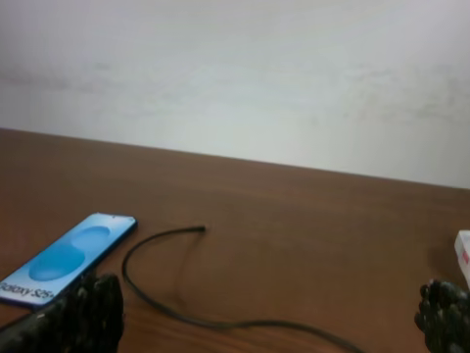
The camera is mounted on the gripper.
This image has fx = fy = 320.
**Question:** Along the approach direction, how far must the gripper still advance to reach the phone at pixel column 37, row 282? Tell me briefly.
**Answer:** About 18.4 centimetres along the axis.

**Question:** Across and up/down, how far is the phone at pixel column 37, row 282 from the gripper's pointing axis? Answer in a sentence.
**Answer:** It's 25.7 centimetres to the left and 17.3 centimetres down in the gripper's frame.

